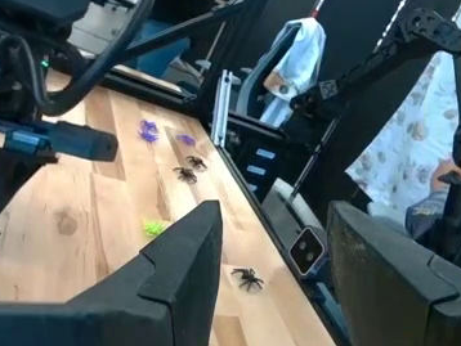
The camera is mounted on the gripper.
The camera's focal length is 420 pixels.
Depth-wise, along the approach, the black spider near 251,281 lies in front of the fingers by 264 millimeters.
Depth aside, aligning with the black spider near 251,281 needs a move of 0 millimeters to the left and 219 millimeters down.
